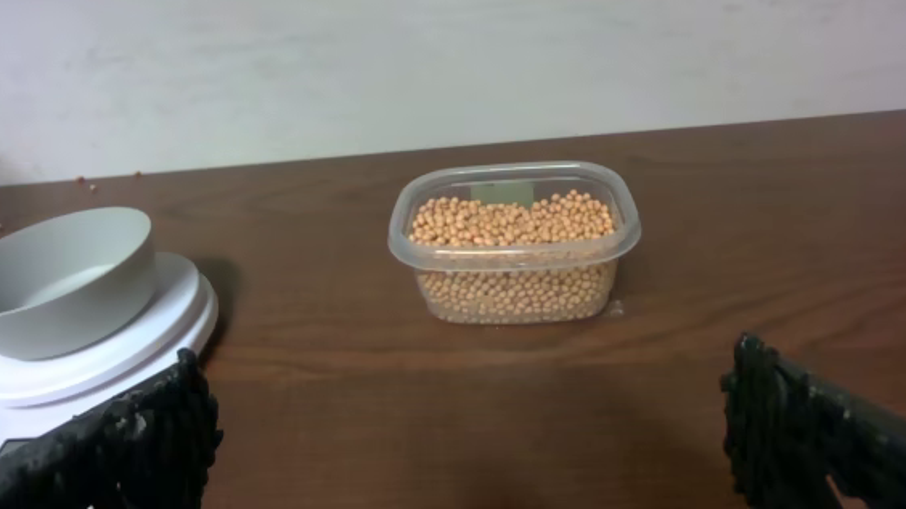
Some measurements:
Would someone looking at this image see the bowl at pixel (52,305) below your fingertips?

No.

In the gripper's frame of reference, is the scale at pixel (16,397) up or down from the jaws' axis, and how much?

It's 14.2 centimetres down.

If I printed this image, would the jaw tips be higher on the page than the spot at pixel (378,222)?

No.

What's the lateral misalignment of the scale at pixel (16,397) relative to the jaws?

About 25.0 centimetres to the left.

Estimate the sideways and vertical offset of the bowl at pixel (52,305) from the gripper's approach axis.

Shift 22.6 centimetres to the left and 9.2 centimetres down.

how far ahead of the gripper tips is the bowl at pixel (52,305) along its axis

16.5 centimetres.

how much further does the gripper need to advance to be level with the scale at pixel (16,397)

Close to 14.9 centimetres.

